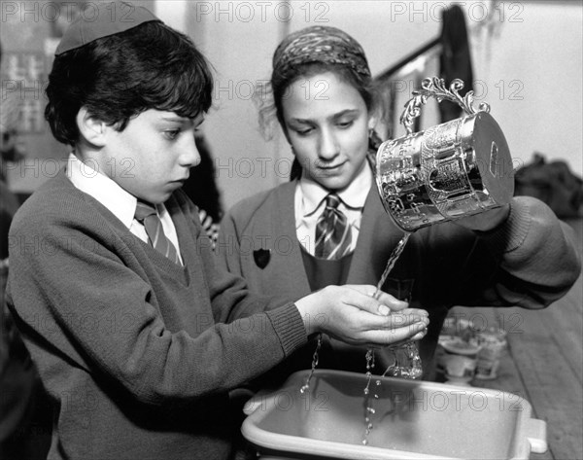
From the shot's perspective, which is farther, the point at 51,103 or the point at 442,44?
the point at 442,44

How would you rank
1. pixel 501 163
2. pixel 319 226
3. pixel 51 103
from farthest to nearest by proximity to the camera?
pixel 319 226
pixel 51 103
pixel 501 163

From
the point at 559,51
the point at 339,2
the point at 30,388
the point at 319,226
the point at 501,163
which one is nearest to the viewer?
the point at 501,163

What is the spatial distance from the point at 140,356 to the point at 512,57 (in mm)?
5505

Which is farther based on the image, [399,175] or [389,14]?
[389,14]

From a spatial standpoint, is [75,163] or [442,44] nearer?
[75,163]

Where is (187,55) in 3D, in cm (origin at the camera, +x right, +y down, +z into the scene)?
(-16, -26, 109)

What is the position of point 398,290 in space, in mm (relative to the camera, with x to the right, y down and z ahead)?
(189, 106, 1264)

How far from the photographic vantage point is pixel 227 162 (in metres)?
3.44

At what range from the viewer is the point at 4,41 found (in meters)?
2.76

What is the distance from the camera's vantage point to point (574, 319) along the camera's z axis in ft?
9.32

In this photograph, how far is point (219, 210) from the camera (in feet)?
7.45

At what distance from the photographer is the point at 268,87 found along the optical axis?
4.82 feet

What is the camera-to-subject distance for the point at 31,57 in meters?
2.73

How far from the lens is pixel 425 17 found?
4691 millimetres

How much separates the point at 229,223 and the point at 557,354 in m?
1.39

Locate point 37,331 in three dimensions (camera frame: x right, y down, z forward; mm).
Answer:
(-334, 133, 945)

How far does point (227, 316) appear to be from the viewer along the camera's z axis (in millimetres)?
1186

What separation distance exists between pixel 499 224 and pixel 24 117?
2230 millimetres

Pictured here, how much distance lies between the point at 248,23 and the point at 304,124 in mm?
2586

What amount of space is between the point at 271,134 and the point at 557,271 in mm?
669

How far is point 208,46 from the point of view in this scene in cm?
360

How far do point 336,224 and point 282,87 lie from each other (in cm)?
27
